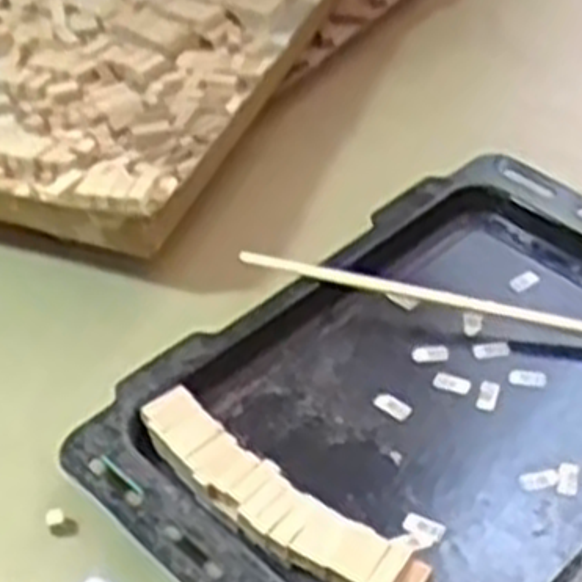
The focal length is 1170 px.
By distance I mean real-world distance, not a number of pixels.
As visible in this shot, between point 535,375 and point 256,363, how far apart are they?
0.159 meters

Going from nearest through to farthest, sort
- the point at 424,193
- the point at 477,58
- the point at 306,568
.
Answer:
the point at 306,568, the point at 424,193, the point at 477,58

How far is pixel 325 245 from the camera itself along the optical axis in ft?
2.447

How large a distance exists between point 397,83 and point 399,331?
0.238 metres

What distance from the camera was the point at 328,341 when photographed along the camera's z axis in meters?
0.696

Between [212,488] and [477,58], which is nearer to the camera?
[212,488]

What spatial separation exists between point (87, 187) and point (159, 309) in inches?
3.49

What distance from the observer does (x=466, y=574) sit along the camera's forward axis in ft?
1.884

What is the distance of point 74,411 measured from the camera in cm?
66.2

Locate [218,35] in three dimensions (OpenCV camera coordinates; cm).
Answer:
(-5.5, -19.3, 87.8)

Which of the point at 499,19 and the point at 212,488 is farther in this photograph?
the point at 499,19

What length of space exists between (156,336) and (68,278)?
0.085 m

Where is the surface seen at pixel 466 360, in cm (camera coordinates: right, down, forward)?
(10.1, 3.9, 67.2)

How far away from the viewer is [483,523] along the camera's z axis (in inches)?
23.47

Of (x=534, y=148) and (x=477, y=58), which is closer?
(x=534, y=148)

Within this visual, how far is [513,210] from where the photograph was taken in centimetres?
74.4

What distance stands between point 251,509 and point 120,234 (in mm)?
197

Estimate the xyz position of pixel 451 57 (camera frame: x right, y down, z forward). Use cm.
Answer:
(12.1, -17.6, 87.2)

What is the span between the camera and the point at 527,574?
0.572 meters

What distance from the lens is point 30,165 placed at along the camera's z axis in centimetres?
74.8

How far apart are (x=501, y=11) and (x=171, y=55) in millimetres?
283

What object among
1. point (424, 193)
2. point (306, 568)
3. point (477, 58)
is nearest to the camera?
point (306, 568)

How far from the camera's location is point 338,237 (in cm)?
74.5
